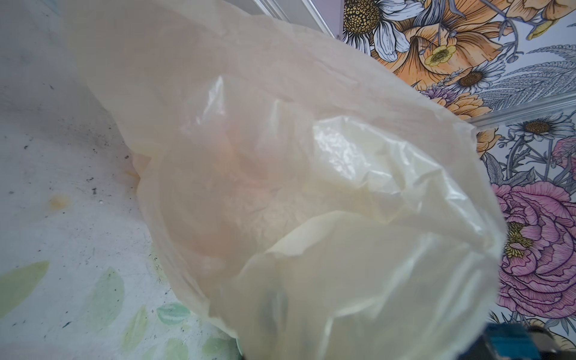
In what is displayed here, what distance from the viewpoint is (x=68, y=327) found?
171mm

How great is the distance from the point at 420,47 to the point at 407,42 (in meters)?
0.041

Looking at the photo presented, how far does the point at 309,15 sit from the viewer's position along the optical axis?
0.783 feet

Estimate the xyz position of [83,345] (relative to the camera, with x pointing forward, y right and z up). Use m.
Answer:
(0.175, -0.171, -0.140)

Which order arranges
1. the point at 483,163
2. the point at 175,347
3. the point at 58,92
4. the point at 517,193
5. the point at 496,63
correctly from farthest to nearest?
the point at 483,163, the point at 517,193, the point at 496,63, the point at 175,347, the point at 58,92

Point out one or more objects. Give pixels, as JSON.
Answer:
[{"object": "plastic bag", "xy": [280, 156]}]

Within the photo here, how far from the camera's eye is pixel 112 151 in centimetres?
21.0

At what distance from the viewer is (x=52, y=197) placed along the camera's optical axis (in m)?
0.175

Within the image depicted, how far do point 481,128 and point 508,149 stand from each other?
4.01 inches

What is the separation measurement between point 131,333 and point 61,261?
90 millimetres

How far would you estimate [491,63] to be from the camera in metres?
0.544

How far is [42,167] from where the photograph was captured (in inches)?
6.85

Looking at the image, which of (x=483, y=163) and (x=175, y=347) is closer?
(x=175, y=347)

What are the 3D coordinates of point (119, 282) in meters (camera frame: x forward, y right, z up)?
(0.197, -0.157, -0.100)

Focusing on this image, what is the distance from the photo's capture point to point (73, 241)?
18.0cm

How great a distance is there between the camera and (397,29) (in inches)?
19.65

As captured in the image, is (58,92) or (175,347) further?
(175,347)

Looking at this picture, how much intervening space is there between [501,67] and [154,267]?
89.0 cm
